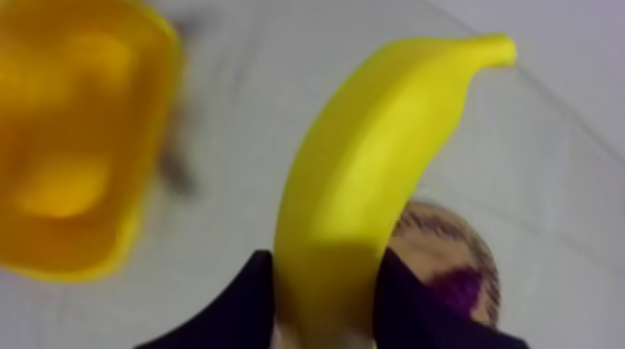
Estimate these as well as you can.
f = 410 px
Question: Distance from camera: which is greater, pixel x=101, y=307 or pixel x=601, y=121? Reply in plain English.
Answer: Of the pair pixel x=101, y=307 and pixel x=601, y=121, the one farther out is pixel x=601, y=121.

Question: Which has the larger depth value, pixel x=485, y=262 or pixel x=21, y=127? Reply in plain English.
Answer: In this photo, of pixel x=485, y=262 and pixel x=21, y=127, the more distant one is pixel x=485, y=262.

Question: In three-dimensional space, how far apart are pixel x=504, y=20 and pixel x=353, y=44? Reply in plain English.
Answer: The segment joining pixel x=504, y=20 and pixel x=353, y=44 has a length of 20.7cm.

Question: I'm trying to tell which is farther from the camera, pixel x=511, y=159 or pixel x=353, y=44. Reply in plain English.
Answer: Of pixel x=511, y=159 and pixel x=353, y=44, the one sitting further away is pixel x=511, y=159.

